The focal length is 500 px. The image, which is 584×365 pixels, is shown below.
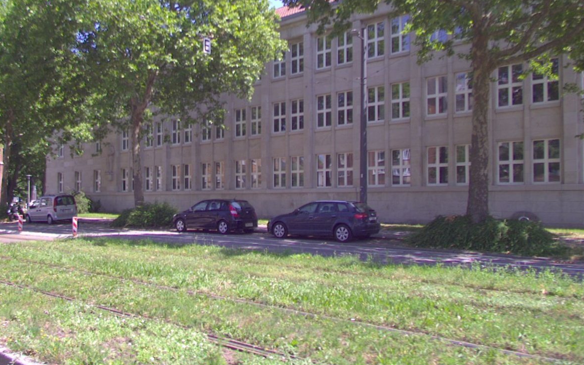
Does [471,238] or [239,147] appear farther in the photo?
[239,147]

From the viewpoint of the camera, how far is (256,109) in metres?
33.3

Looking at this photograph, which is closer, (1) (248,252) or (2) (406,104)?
(1) (248,252)

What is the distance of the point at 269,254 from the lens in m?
10.4

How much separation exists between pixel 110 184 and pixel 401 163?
26.0 m

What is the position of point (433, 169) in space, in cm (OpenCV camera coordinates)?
(733, -66, 2751)

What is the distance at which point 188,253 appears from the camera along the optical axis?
10.7m

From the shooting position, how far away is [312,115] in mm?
30622

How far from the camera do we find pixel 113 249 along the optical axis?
11.2 m

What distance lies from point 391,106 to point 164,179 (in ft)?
61.0

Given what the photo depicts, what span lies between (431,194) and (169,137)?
1605 cm

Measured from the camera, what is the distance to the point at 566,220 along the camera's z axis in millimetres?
22910

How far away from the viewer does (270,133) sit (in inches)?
1275

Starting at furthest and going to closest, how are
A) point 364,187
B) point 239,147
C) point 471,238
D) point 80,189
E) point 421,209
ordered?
point 80,189, point 239,147, point 364,187, point 421,209, point 471,238

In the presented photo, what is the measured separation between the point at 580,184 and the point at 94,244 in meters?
20.0

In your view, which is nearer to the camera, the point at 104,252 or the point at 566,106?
the point at 104,252

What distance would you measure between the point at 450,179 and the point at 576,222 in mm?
5466

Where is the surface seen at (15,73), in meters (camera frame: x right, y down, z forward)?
(-12.70, -4.89, 21.35)

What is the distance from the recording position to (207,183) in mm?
35923

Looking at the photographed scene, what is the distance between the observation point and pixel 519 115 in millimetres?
24399

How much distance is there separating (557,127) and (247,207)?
14.0 metres

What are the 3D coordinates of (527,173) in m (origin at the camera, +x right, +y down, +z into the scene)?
(10.47, -0.40, 24.13)

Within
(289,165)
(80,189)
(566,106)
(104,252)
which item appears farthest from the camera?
(80,189)
